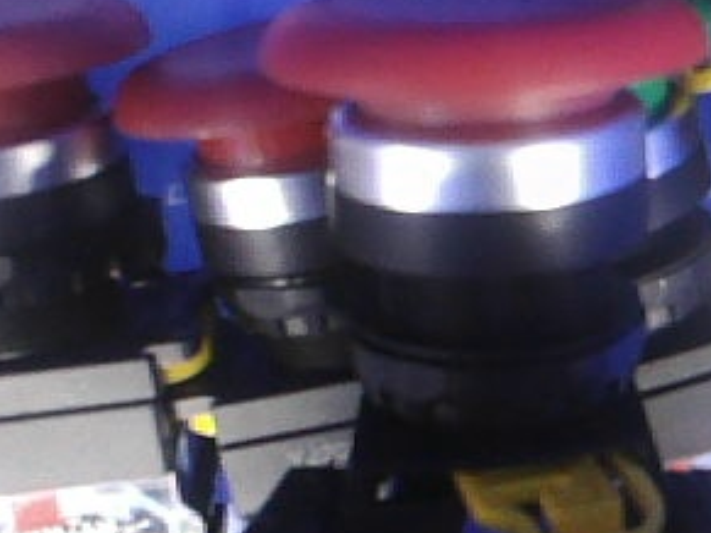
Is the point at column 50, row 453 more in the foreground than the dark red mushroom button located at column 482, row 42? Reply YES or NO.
NO

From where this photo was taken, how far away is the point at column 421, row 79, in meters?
0.099 meters

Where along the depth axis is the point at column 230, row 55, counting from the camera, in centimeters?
13.8 centimeters

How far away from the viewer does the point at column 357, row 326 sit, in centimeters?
11.6 centimeters

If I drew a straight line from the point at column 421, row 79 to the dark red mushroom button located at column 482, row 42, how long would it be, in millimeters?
6 millimeters

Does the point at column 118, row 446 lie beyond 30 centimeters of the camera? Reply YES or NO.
NO

